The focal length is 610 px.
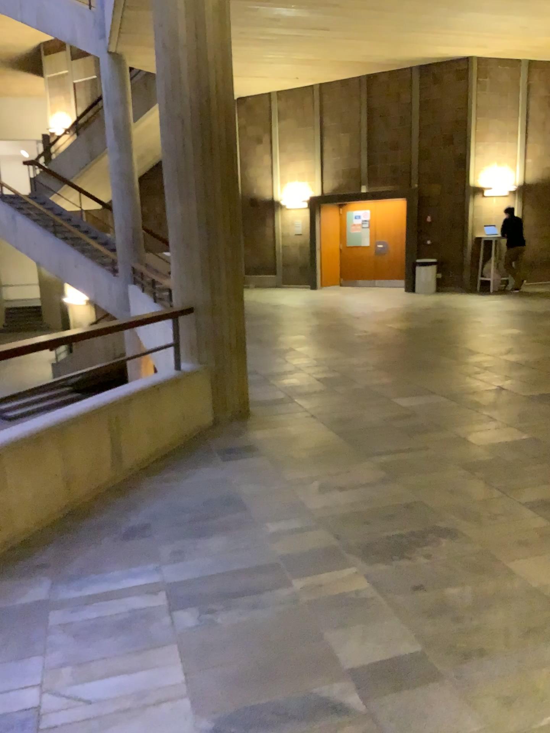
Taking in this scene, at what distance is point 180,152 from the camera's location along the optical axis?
422 centimetres

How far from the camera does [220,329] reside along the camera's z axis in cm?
458

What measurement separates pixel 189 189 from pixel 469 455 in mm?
2582

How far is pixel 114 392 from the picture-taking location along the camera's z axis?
3709mm

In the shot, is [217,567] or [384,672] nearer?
[384,672]

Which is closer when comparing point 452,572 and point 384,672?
point 384,672

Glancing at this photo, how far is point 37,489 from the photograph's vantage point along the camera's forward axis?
304cm

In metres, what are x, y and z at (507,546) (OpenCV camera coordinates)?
(1.03, 0.83, 2.70)

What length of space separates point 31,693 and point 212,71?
392cm

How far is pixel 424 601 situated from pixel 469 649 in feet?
0.93

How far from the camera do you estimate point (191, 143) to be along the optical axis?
4219 mm

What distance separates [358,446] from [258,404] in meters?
1.20

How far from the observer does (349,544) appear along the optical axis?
2.77m

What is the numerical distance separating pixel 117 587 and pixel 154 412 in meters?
1.61

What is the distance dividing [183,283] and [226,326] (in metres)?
0.48

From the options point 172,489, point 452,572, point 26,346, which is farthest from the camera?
point 172,489

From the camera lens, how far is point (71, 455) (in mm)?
3262

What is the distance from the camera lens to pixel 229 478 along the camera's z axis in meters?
3.56

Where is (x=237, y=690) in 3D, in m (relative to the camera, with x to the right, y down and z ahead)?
(-0.11, 1.04, 1.92)

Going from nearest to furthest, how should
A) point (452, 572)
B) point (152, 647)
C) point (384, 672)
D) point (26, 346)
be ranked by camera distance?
point (384, 672) → point (152, 647) → point (452, 572) → point (26, 346)

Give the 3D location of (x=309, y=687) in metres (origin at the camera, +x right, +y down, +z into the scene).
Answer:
(0.11, 1.04, 1.92)

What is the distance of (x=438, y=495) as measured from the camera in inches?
128
